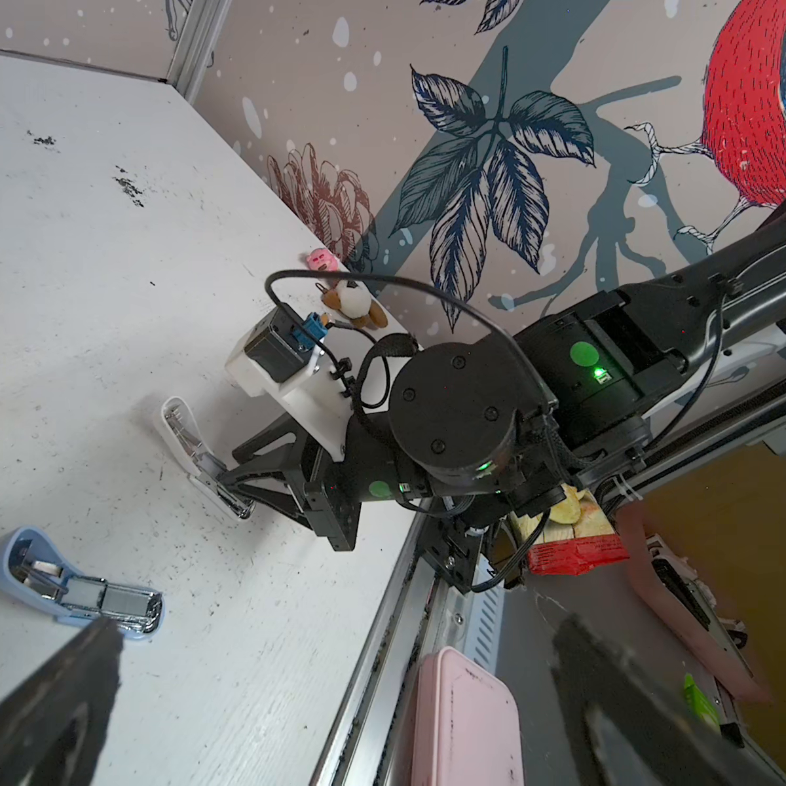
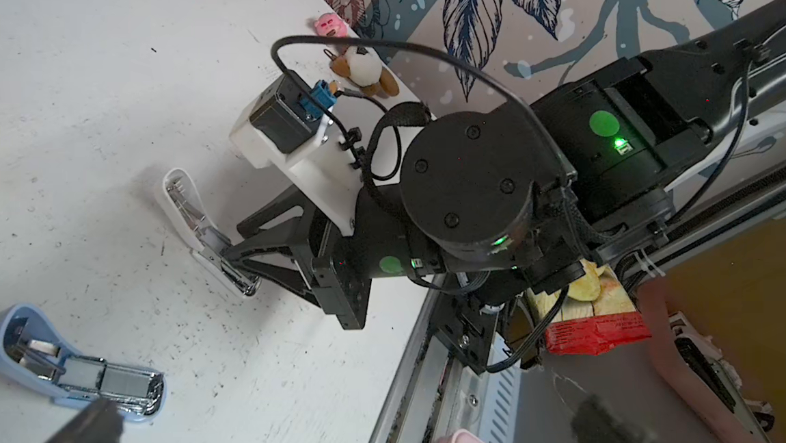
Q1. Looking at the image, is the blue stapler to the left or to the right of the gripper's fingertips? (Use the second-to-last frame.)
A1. left

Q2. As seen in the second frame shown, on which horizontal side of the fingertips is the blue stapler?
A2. left

